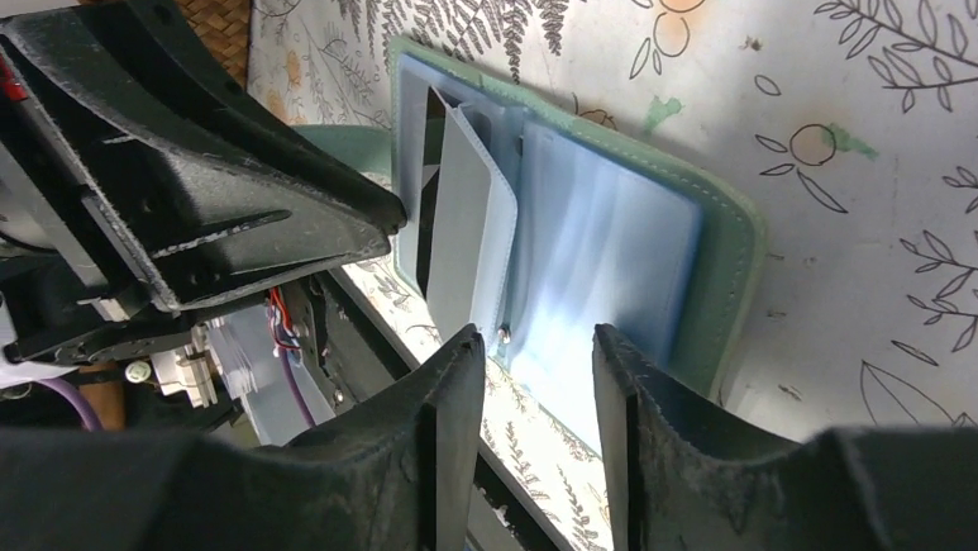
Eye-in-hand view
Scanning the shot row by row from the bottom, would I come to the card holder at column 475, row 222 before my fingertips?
No.
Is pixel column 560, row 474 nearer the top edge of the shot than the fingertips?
No.
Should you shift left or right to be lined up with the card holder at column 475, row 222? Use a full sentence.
In this image, the card holder at column 475, row 222 sits on the gripper's left.
